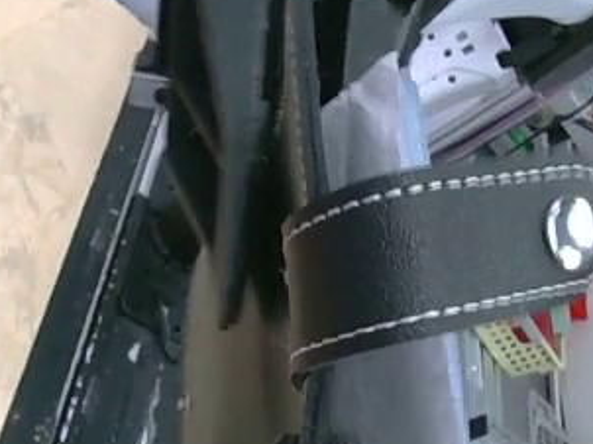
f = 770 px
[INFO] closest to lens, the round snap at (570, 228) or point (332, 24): The round snap at (570, 228).
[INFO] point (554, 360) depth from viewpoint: 1033 millimetres.
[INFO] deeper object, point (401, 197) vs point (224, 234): Point (224, 234).
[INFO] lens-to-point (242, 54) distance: 177 millimetres.
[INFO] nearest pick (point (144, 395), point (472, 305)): Point (472, 305).
